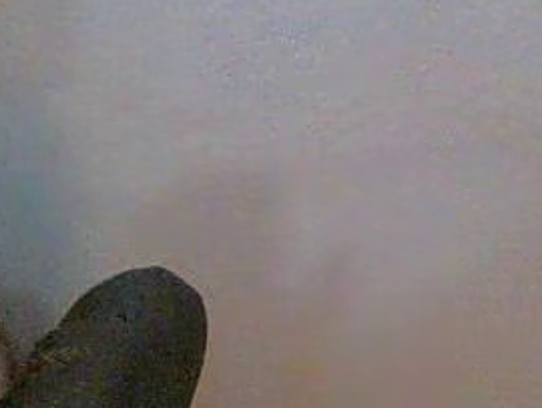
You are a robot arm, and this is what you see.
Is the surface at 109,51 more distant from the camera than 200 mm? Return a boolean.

True

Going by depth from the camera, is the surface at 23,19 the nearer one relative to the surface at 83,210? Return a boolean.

True

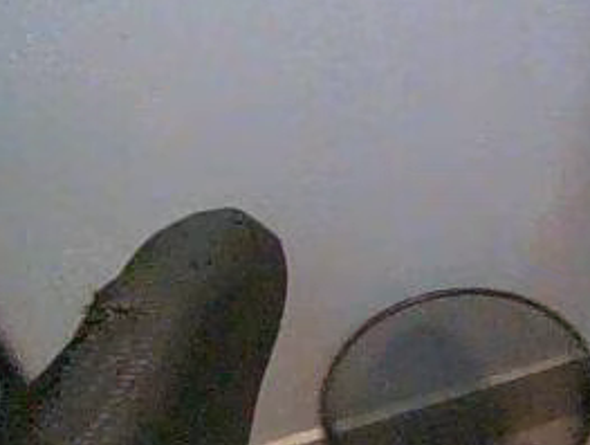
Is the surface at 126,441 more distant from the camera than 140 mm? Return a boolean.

False

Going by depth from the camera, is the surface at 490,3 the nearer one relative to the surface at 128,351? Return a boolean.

False

